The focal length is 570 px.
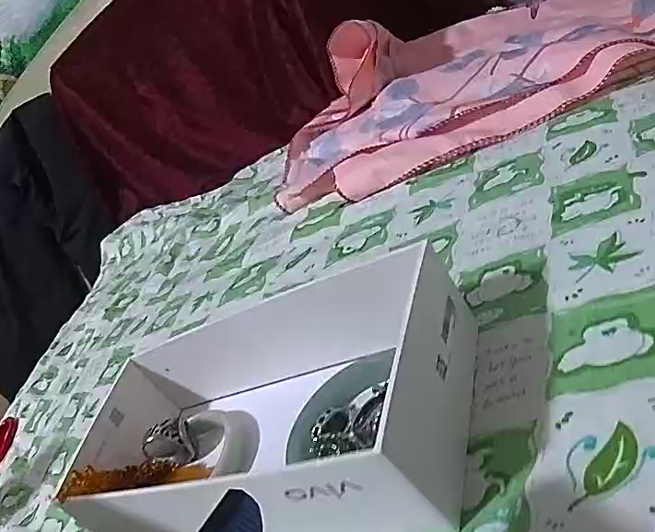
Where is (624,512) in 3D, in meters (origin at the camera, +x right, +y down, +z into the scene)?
(0.075, 0.063, 0.122)

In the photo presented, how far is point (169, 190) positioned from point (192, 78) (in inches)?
6.14

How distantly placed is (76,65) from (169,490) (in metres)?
0.692

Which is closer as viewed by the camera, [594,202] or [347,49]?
[594,202]

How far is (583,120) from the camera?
0.307m

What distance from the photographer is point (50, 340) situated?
958mm

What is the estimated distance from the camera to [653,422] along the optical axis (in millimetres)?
137

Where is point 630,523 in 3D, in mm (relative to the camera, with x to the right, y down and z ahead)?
(76, 65, 118)

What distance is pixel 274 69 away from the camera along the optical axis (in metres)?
0.595

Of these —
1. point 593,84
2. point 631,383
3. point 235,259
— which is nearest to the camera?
point 631,383

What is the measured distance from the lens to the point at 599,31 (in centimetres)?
36.3

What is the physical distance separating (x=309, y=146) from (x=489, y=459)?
418 millimetres

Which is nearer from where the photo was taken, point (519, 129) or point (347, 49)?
point (519, 129)

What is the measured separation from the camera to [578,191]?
0.252m

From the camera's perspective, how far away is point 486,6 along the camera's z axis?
0.660 m

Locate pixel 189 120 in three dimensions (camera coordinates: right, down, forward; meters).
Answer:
(-0.177, -0.183, 0.679)

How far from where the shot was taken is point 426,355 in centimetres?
17.2

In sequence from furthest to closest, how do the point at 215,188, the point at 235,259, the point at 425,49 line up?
1. the point at 215,188
2. the point at 425,49
3. the point at 235,259

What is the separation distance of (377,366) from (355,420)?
0.025 metres

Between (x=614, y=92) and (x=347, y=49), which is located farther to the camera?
(x=347, y=49)

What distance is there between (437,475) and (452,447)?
0.015m

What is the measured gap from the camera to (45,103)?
0.893 m

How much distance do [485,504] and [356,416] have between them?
0.072 metres
